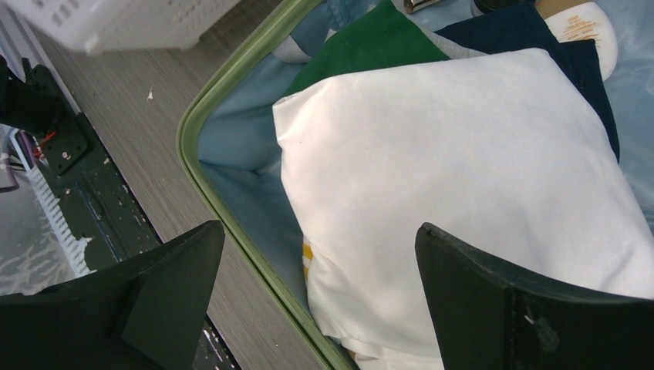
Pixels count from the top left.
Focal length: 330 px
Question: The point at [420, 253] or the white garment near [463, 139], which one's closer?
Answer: the point at [420, 253]

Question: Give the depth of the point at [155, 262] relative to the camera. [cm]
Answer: approx. 9.5 cm

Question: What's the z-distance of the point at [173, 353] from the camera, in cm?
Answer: approx. 10.2 cm

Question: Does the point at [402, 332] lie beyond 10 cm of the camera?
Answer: yes

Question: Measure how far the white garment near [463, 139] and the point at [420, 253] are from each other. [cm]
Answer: approx. 12.1 cm

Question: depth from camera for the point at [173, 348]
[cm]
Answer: approx. 10.2 cm

